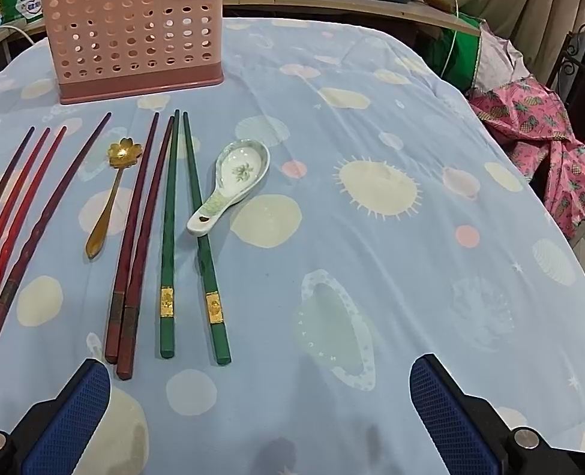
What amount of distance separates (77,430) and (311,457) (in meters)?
0.105

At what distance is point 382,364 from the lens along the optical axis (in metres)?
0.180

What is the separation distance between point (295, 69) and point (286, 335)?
33.9 cm

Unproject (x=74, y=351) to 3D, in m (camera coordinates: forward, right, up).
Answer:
(0.163, -0.113, -0.058)

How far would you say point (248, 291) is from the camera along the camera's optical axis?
20.2cm

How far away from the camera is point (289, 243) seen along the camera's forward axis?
0.228 metres

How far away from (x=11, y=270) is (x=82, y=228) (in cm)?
5.7

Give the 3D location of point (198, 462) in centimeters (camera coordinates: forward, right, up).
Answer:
(13.7, -3.9, -9.8)

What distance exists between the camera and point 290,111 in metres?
0.337

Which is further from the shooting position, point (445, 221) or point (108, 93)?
point (108, 93)

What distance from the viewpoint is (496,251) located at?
0.803 ft

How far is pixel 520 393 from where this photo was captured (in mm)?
172

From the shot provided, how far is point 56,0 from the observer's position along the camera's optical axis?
249 mm

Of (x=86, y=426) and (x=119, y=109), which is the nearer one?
(x=86, y=426)

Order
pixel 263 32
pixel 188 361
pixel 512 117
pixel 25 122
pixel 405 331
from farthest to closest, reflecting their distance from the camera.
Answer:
1. pixel 512 117
2. pixel 263 32
3. pixel 25 122
4. pixel 405 331
5. pixel 188 361

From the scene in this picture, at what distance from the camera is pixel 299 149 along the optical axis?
296 millimetres

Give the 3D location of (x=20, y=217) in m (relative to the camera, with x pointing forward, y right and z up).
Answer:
(0.217, -0.196, 0.018)

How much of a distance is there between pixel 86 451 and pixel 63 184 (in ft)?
0.654

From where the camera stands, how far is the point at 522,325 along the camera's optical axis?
0.669 ft

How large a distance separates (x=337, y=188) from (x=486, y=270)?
12.1 cm

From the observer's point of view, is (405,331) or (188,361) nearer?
(188,361)

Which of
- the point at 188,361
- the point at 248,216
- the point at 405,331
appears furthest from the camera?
the point at 248,216

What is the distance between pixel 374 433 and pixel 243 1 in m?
0.767
